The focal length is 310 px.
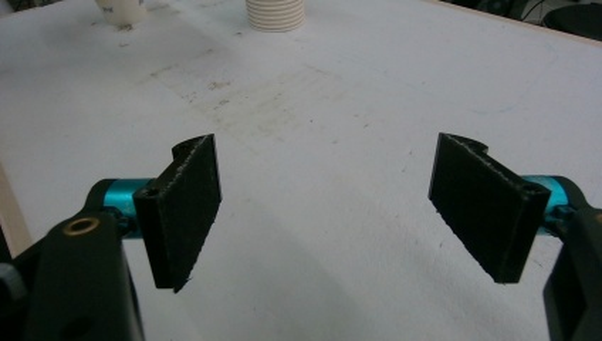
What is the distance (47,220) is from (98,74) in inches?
7.44

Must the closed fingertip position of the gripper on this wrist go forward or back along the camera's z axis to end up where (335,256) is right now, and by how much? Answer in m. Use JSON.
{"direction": "forward", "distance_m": 0.060}

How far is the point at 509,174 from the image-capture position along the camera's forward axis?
81 millimetres

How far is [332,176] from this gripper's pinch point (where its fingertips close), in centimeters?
10.0

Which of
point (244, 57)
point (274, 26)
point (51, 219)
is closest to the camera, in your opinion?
point (51, 219)

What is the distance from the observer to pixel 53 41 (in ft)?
1.241

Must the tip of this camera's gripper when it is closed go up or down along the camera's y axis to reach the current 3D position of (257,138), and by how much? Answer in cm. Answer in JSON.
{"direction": "up", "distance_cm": 3.1}

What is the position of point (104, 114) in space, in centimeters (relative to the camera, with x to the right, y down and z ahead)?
(-17.3, -4.9, 27.1)

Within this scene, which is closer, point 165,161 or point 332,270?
point 332,270

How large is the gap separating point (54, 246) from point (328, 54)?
313 millimetres

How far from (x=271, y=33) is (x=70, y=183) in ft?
0.879

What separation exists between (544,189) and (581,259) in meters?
0.017

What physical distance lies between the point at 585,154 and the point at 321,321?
0.731 feet

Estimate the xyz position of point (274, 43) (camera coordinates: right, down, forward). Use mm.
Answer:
(-30, -146, 355)

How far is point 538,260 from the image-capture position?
0.166 metres

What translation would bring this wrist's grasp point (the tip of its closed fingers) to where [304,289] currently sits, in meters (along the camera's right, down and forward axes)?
(-0.007, 0.055, 0.048)

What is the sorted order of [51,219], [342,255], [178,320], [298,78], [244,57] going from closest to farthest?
[178,320] < [342,255] < [51,219] < [298,78] < [244,57]

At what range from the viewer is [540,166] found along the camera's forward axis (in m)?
0.212

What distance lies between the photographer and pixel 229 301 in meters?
0.157

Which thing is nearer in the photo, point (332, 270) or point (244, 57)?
point (332, 270)

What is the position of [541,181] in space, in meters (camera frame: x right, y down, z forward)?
(0.066, 0.003, 0.084)

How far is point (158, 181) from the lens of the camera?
0.261 feet

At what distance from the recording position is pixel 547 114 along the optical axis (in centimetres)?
25.1

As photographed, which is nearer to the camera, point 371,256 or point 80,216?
point 80,216

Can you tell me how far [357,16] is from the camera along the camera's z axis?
0.400 metres

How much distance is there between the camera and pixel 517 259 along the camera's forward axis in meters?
0.078

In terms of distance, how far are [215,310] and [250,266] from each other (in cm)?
2.8
